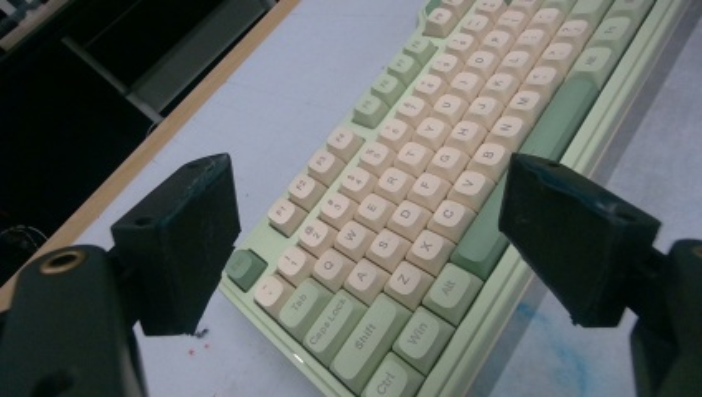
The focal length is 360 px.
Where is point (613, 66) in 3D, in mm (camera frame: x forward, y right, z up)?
(187, 139, 69)

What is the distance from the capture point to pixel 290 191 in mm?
211

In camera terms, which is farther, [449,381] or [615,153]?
[615,153]

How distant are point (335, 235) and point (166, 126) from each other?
13.64 inches

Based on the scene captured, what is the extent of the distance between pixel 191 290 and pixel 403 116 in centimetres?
16.6

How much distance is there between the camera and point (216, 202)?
0.091 m

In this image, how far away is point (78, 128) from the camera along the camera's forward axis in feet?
4.592

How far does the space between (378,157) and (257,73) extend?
0.252m

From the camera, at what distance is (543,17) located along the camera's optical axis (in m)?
0.214

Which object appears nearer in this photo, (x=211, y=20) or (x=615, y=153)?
(x=615, y=153)

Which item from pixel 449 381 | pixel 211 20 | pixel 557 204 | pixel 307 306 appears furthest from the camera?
pixel 211 20

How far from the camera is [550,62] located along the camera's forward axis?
0.643ft

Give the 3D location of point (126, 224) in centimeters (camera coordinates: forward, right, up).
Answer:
(6.9, -4.3, -0.5)

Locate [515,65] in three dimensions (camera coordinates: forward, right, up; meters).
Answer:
(0.202, 0.094, 0.076)

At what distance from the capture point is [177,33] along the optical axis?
1.474 metres

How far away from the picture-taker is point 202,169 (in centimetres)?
9.1

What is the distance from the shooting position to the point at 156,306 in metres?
0.073

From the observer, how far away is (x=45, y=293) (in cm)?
5.9

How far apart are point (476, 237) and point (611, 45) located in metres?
0.130

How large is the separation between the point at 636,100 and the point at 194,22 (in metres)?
1.685

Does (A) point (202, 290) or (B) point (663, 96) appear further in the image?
(B) point (663, 96)

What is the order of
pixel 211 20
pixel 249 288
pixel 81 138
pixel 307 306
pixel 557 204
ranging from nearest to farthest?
1. pixel 557 204
2. pixel 307 306
3. pixel 249 288
4. pixel 81 138
5. pixel 211 20

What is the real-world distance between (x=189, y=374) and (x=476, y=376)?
16.9cm
